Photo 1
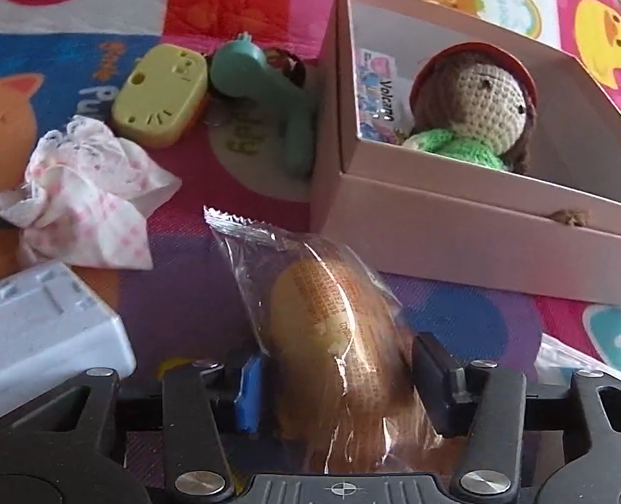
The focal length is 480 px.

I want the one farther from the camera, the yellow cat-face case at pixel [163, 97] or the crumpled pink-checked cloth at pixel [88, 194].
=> the yellow cat-face case
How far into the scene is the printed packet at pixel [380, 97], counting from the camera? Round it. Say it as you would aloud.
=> eleven inches
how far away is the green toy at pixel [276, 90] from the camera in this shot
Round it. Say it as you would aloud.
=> ten inches
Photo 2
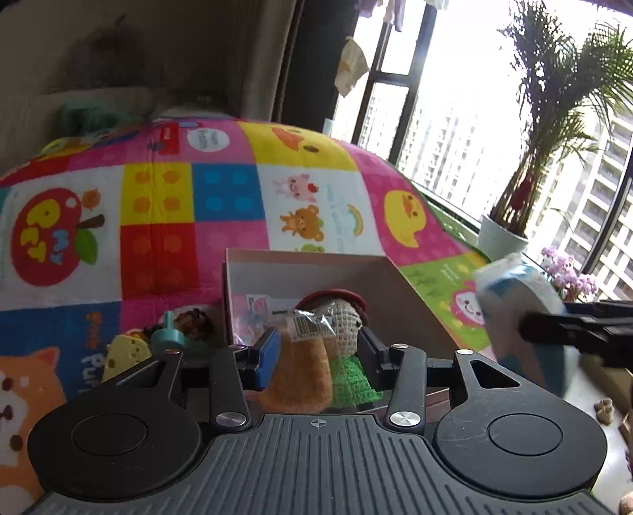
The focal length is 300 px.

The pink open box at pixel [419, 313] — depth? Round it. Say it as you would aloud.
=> eleven inches
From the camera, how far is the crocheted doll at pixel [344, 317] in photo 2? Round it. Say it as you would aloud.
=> nine inches
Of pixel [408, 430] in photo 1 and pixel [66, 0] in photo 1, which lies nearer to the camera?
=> pixel [408, 430] in photo 1
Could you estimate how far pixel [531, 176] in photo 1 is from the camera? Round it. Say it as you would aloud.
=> twelve inches
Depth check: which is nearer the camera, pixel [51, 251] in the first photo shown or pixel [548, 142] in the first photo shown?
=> pixel [51, 251] in the first photo shown
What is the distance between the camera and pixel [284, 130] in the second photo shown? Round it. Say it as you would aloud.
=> twenty-one inches
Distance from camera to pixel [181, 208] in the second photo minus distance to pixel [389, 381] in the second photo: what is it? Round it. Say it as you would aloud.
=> ten inches
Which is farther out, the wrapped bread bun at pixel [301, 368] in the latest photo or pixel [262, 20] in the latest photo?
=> pixel [262, 20] in the latest photo
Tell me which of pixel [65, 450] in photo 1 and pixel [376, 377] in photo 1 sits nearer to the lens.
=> pixel [65, 450] in photo 1
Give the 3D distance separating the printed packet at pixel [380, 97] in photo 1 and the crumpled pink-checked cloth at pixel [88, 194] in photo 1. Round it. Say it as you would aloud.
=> seven inches
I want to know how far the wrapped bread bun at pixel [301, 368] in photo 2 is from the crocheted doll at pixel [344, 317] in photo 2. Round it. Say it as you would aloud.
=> three inches
